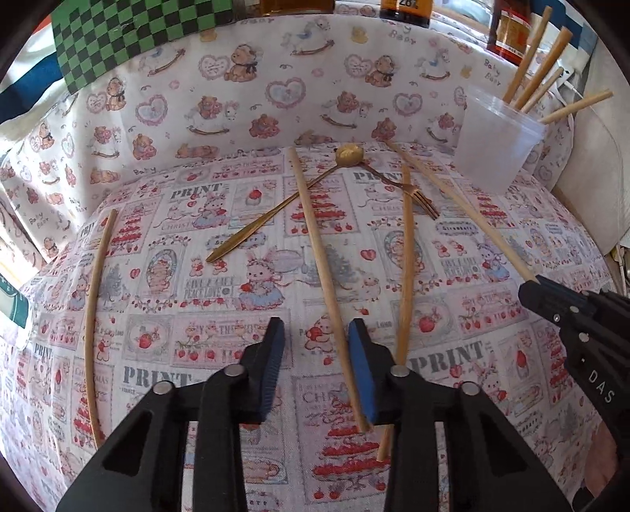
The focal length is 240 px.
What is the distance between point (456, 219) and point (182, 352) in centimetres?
23.0

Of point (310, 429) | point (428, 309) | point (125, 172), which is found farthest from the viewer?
point (125, 172)

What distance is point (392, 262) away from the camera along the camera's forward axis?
0.515 feet

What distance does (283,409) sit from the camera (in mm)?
107

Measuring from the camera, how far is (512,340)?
0.120 m

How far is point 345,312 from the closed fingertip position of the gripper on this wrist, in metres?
0.021

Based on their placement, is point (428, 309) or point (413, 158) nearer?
point (428, 309)

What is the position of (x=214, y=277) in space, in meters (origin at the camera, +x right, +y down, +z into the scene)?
(-0.066, 0.009, 0.151)

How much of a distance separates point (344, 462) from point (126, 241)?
0.768ft

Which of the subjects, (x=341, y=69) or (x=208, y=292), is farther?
(x=341, y=69)

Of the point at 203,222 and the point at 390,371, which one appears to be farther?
the point at 203,222

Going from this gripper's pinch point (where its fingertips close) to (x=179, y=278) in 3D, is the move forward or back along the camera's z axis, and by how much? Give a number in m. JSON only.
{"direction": "forward", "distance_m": 0.020}

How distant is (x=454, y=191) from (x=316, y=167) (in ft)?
0.459

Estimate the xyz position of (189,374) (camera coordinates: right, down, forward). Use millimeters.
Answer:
(-70, 63, 114)

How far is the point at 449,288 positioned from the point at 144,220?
0.855 feet

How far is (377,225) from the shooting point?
176 mm

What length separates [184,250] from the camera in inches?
6.44

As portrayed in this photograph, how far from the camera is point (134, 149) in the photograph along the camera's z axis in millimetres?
186

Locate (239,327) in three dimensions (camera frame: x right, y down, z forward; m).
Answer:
(-0.043, 0.037, 0.132)

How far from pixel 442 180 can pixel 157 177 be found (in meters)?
0.312

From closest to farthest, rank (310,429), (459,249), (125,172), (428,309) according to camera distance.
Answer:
(310,429)
(428,309)
(459,249)
(125,172)

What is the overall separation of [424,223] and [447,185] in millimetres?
74

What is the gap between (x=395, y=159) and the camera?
23.1 cm

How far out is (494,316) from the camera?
0.131 metres

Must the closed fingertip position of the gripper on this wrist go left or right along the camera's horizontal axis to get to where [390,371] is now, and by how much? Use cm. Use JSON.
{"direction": "right", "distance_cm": 2.7}

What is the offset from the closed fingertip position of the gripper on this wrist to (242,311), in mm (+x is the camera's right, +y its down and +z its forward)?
(-42, -6, 7)

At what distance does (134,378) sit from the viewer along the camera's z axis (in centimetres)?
10.8
